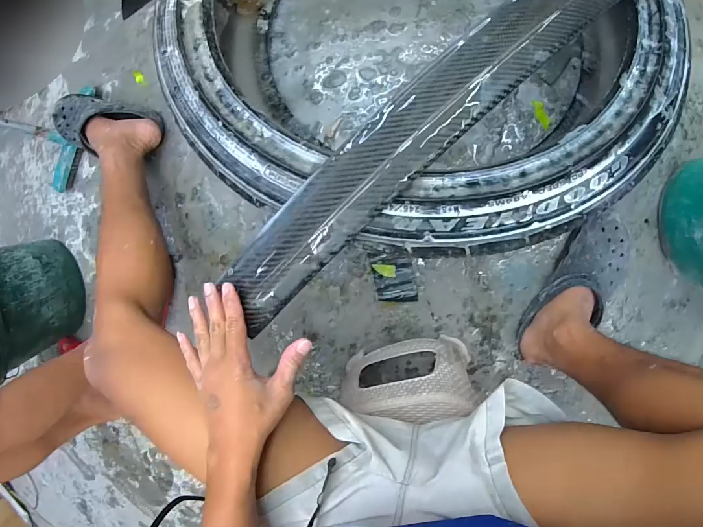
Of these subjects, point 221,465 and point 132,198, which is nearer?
point 221,465

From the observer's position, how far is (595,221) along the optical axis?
1.688 feet

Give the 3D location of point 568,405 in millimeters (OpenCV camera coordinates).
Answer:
(392, 245, 606)

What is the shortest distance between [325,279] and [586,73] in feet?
1.823

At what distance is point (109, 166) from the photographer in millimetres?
558

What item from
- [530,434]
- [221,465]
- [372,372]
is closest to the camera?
[221,465]

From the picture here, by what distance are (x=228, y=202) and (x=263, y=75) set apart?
0.765 feet

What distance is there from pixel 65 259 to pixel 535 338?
0.971m

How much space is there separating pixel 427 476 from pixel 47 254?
87.8cm

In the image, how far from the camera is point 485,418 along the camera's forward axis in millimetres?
384

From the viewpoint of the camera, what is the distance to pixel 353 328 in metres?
0.682

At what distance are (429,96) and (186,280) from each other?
57.1 centimetres

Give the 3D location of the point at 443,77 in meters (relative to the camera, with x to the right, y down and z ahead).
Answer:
(0.085, -0.177, 0.339)

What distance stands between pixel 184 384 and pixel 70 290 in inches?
22.68

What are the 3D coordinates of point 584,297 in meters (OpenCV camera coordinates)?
(0.343, 0.041, 0.513)

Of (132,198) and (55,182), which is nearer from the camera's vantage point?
(132,198)

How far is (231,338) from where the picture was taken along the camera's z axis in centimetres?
38.2

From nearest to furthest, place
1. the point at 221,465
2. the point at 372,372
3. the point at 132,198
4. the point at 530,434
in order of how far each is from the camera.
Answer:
the point at 221,465
the point at 530,434
the point at 132,198
the point at 372,372

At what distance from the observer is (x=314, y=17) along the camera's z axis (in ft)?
1.934

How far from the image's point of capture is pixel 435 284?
0.638 meters

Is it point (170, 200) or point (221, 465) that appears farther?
point (170, 200)

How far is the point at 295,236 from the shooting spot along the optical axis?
39.2 cm

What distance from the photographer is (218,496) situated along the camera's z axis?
0.330 metres
